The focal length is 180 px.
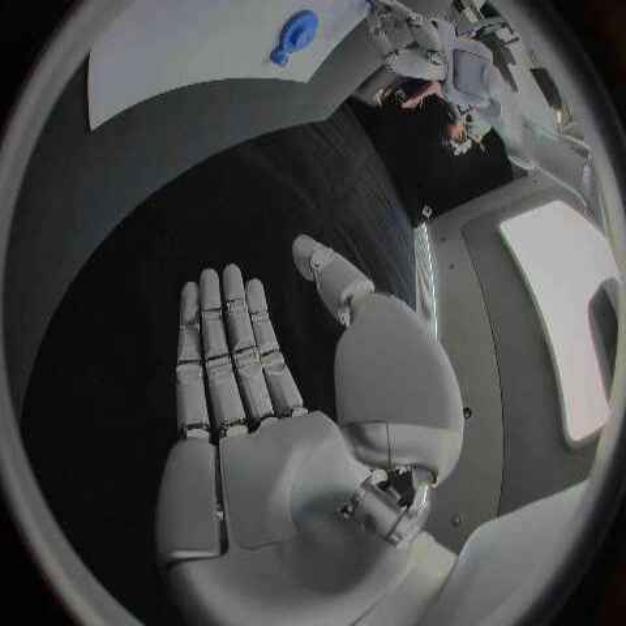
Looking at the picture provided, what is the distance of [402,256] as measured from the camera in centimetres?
190.7

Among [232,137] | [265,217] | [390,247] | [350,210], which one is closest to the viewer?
[232,137]

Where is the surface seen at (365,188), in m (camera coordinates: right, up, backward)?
(0.532, 0.912, -1.421)

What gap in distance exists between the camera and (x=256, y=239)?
64.4 cm

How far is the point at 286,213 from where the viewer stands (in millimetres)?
761

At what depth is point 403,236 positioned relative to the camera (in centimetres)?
207.8

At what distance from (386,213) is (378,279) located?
32.13 inches

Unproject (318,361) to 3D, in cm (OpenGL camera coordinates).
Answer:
(4.9, -17.9, -78.1)

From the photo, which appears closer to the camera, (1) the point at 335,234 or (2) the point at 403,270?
(1) the point at 335,234

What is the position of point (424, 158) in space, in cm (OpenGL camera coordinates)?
(167.0, 176.7, -182.6)

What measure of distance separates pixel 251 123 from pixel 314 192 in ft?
2.39

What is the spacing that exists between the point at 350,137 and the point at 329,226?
110.5 centimetres

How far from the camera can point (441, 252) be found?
7.062 feet

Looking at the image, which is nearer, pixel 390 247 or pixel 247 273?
pixel 247 273

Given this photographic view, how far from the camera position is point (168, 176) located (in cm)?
18.4

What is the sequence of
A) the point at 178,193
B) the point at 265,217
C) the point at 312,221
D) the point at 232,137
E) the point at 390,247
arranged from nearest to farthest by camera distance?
the point at 232,137 < the point at 178,193 < the point at 265,217 < the point at 312,221 < the point at 390,247

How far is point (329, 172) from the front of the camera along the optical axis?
1.05 metres

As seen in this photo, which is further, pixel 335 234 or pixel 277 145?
pixel 335 234

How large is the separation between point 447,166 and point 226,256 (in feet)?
9.97

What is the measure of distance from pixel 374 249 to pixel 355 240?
1.036 feet

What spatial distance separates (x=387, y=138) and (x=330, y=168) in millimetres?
1624

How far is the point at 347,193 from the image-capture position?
1.18 meters

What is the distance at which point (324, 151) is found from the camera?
104.1 centimetres
